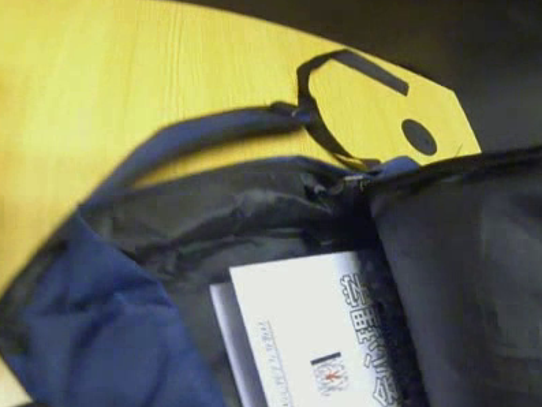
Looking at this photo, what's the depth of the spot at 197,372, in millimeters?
Around 215 millimeters.
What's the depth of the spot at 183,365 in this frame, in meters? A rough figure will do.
Around 0.21 meters.
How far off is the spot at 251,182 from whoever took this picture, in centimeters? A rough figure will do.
Around 24 centimeters.
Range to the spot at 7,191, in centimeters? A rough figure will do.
Around 25 centimeters.
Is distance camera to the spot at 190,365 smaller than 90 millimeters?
No.
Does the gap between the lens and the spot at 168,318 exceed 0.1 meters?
Yes.
